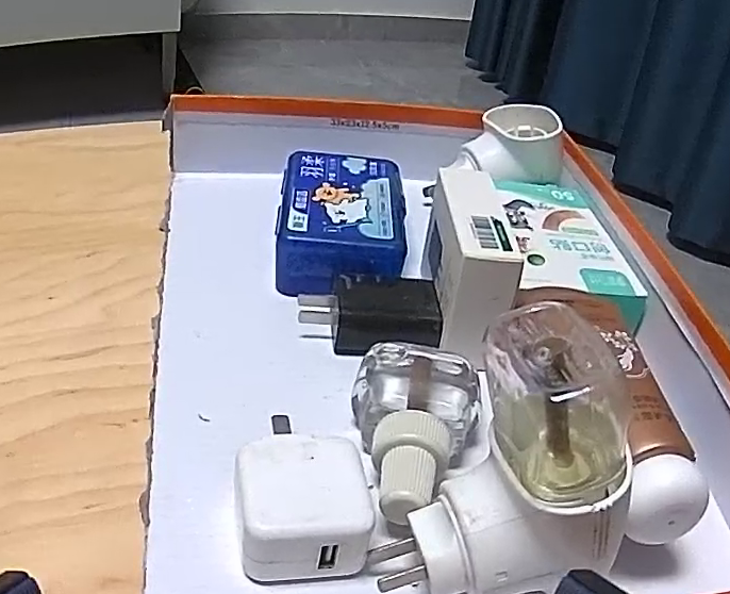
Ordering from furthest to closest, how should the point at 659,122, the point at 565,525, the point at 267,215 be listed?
the point at 659,122
the point at 267,215
the point at 565,525

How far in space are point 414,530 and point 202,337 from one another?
0.142 m

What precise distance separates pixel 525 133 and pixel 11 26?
3.463ft

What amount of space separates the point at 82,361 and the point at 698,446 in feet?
0.858

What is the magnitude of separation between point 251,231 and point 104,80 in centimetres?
126.7

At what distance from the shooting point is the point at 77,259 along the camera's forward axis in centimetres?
37.4

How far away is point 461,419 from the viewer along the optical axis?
27.6cm

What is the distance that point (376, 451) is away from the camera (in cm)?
26.5

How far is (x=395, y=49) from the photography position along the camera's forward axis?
1.880 metres

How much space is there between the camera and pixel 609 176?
1.483 metres

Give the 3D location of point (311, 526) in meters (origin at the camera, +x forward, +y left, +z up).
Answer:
(0.229, 0.016, -0.068)

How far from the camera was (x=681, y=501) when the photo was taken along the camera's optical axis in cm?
23.8

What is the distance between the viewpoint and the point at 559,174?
1.418ft

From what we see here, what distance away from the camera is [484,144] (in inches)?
16.98

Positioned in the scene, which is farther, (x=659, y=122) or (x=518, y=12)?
(x=518, y=12)

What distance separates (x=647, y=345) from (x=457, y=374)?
11.9 cm

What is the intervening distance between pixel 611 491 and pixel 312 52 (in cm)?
170.6

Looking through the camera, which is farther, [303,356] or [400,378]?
[303,356]

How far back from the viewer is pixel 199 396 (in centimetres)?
30.6

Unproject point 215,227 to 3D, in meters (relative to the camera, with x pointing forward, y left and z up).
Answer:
(0.407, 0.077, 0.037)

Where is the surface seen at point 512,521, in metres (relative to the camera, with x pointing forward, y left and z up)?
(0.217, -0.043, -0.063)

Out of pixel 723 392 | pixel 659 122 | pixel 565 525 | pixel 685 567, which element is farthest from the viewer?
pixel 659 122

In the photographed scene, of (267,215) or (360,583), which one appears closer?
(360,583)
